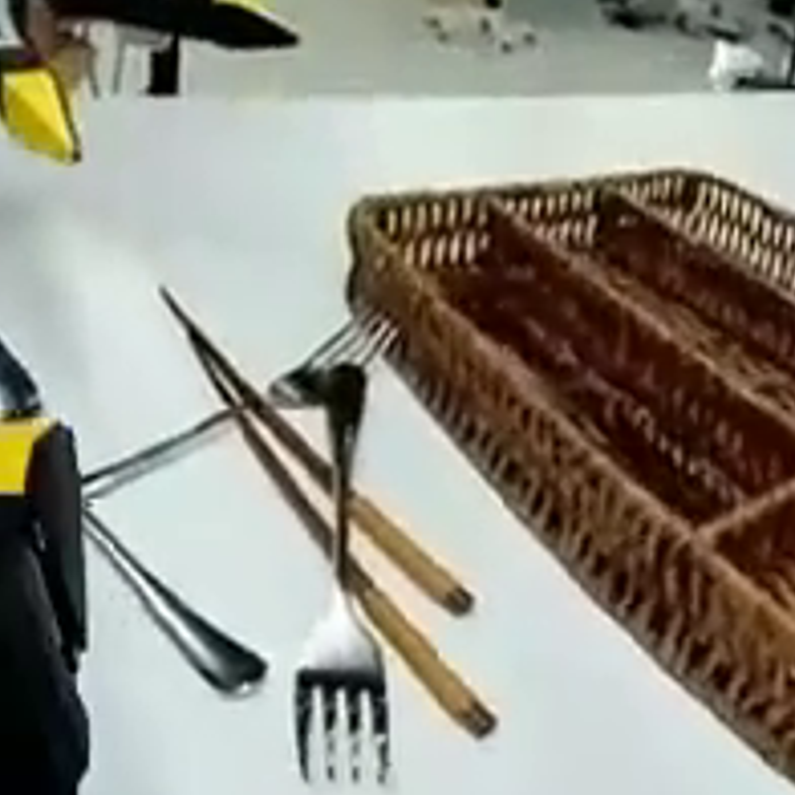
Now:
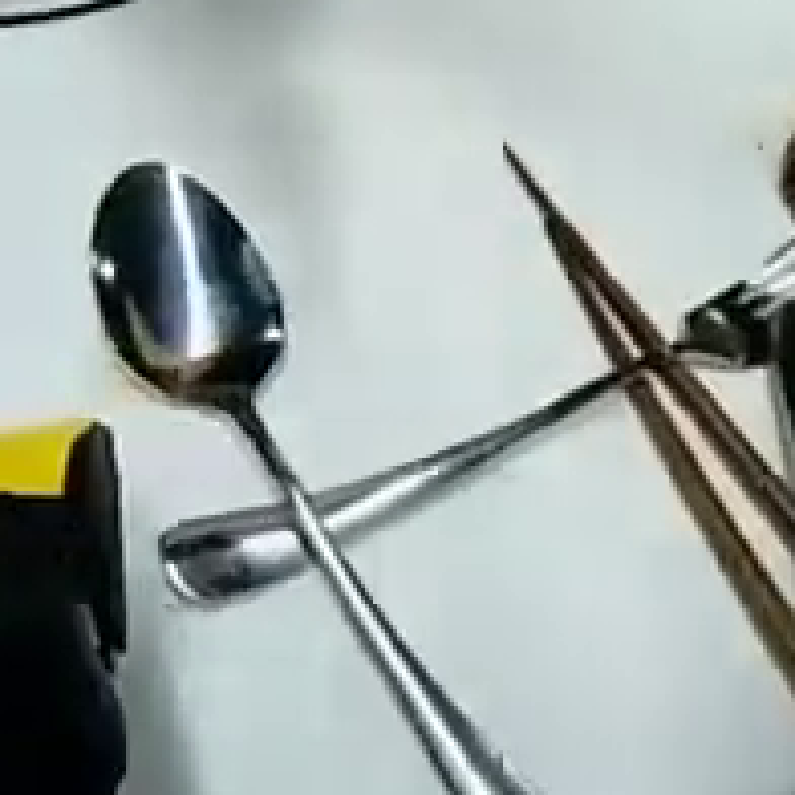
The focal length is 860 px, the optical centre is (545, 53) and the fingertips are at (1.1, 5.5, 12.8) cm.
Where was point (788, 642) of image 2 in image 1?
[324, 538]
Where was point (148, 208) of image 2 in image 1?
out of view
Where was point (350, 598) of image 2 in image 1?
[90, 526]
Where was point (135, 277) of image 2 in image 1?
out of view
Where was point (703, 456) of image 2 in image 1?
[278, 451]
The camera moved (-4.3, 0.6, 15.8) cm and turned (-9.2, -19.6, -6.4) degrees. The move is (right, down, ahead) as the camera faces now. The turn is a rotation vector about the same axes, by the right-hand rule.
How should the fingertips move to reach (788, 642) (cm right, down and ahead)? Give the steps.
Same point in image 1: (324, 538)
Lens distortion: too large to triangulate
Depth ≈ 13.3 cm
Right of the camera ≈ 4.7 cm
Down from the camera ≈ 11.4 cm
From the fingertips = (right, down, depth) − fingertips = (4.7, 11.4, 13.3) − (1.1, 5.5, 12.8) = (3.6, 5.9, 0.5) cm
Between the fingers? no
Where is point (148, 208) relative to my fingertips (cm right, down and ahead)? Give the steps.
Same point in image 1: out of view, so can't triangulate
Depth ≈ 18.6 cm
Right of the camera ≈ -9.4 cm
Down from the camera ≈ 3.7 cm
From the fingertips = (right, down, depth) − fingertips = (-9.4, 3.7, 18.6) − (1.1, 5.5, 12.8) = (-10.5, -1.8, 5.8) cm
Between the fingers? no
